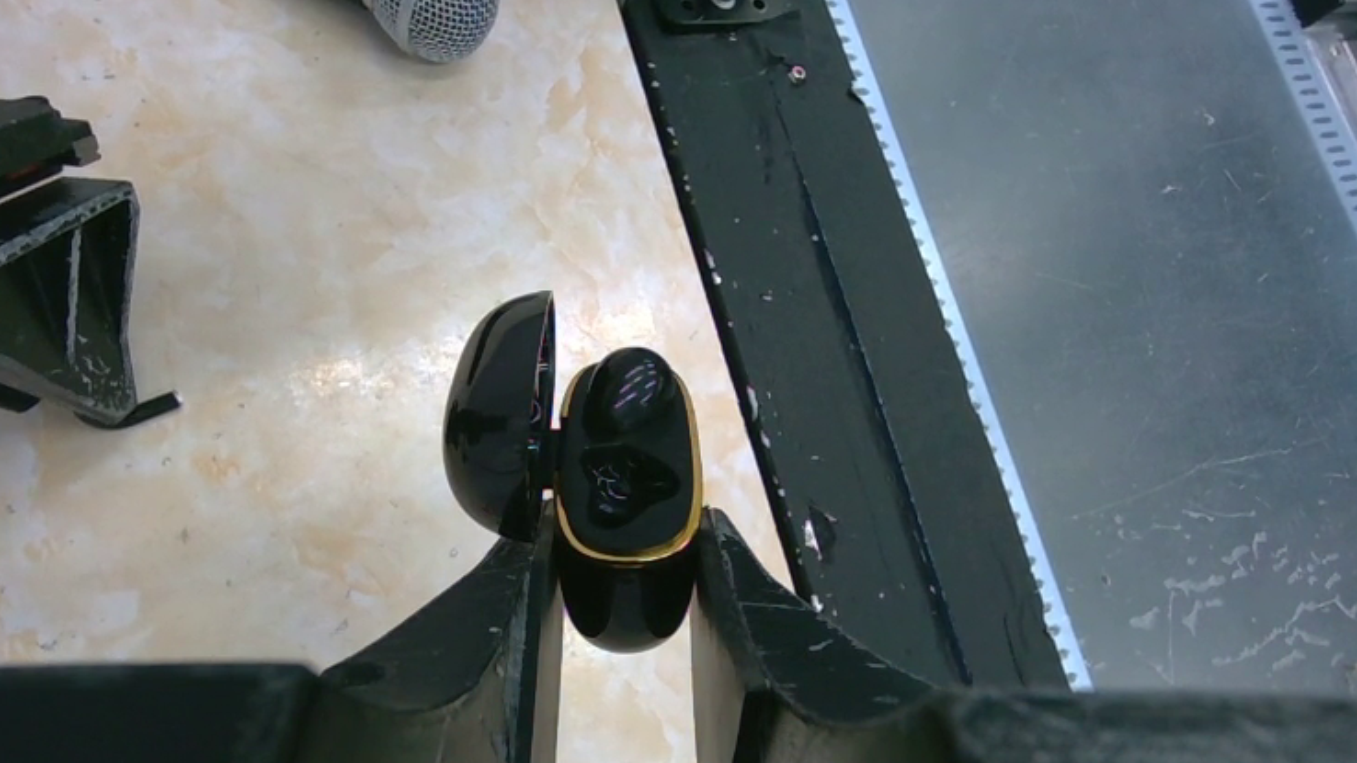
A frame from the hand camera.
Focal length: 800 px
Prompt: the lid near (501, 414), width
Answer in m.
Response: 0.016

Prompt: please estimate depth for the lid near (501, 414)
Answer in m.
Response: 0.120

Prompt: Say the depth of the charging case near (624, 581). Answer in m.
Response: 0.114

